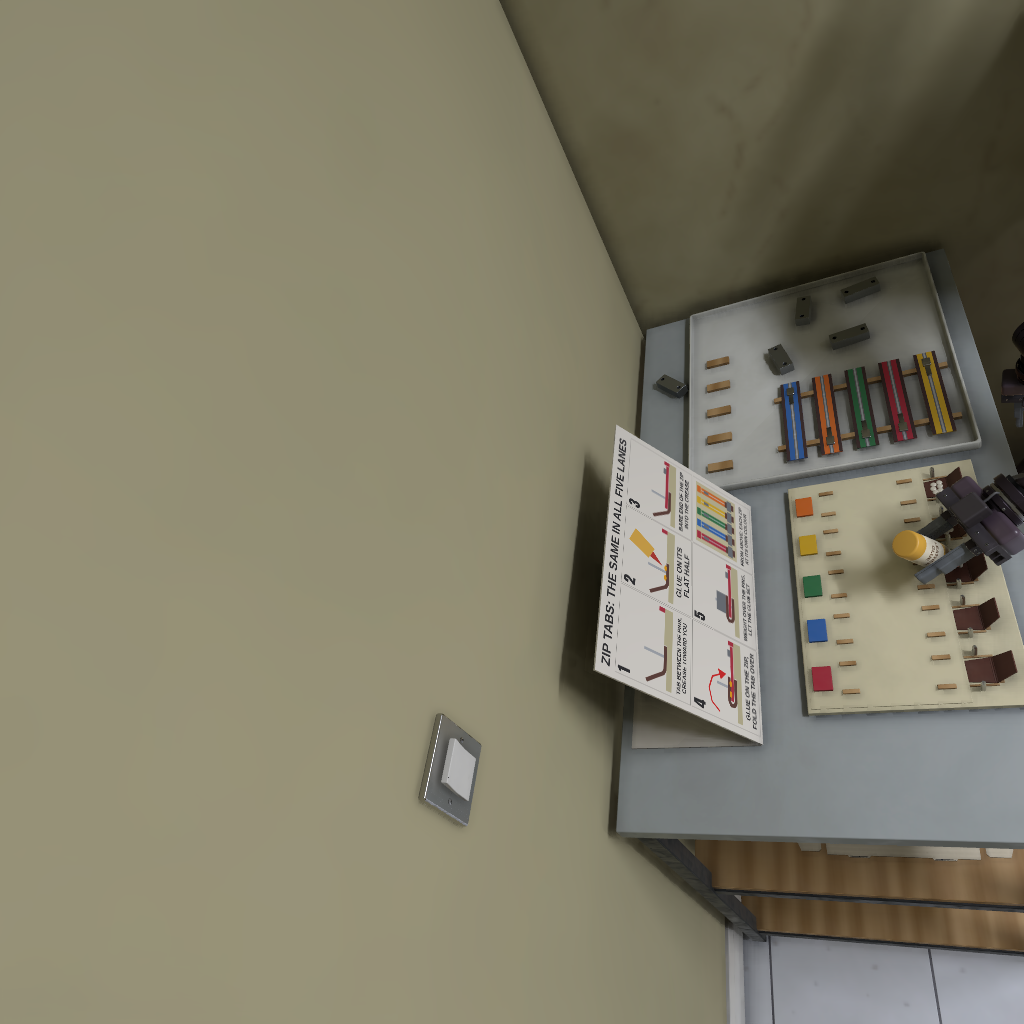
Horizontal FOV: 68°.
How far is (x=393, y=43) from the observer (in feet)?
2.956

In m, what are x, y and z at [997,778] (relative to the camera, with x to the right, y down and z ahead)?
(0.586, 0.322, 0.907)

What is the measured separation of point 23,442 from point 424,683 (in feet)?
1.395

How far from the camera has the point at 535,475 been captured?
107.3cm

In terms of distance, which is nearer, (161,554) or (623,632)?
(161,554)

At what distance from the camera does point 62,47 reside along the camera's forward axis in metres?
0.494

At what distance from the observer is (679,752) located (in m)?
1.100

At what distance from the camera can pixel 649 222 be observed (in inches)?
60.44

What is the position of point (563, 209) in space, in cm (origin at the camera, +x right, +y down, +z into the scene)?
(9.5, -55.7, 138.3)

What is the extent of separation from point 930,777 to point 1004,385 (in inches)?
32.85

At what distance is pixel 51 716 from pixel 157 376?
231 millimetres

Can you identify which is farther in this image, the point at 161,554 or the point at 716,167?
the point at 716,167

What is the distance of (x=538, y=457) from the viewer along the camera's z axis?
109.3 cm

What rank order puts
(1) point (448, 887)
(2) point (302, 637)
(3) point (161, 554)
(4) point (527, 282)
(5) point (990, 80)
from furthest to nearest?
(5) point (990, 80), (4) point (527, 282), (1) point (448, 887), (2) point (302, 637), (3) point (161, 554)

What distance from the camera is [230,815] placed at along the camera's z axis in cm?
51.5

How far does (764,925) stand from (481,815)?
3.515ft

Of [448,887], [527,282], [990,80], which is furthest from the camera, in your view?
[990,80]

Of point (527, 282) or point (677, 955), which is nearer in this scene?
point (527, 282)

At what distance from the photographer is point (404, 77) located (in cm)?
91.2

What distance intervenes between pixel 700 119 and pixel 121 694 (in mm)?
1350

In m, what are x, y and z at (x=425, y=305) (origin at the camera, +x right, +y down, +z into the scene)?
(-0.100, -0.239, 0.868)

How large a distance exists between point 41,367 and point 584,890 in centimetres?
88.9

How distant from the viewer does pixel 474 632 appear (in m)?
0.849
